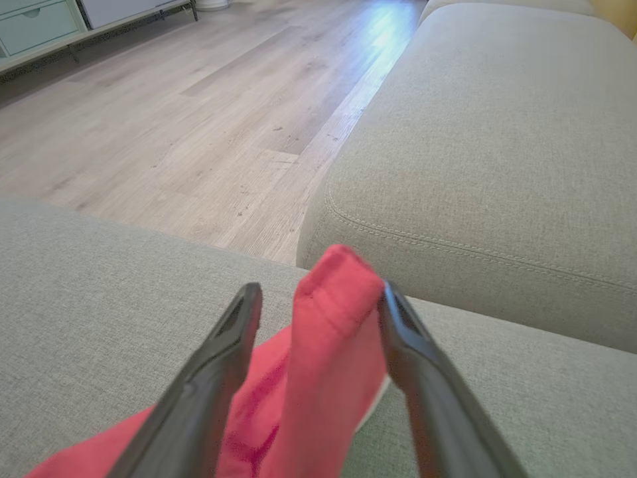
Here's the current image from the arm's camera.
Operator: What's the range from the camera to the spot at pixel (133, 34)? Answer in inches. Round it.
Robot: 89
Operator: Figure out whether the spot at pixel (399, 271) or the grey seat located at (519, 133) is nearer the camera.
Robot: spot at pixel (399, 271)
Operator: From where this photo was taken, how far away is the spot at pixel (630, 267)? Answer in inches. Round it.
Robot: 12
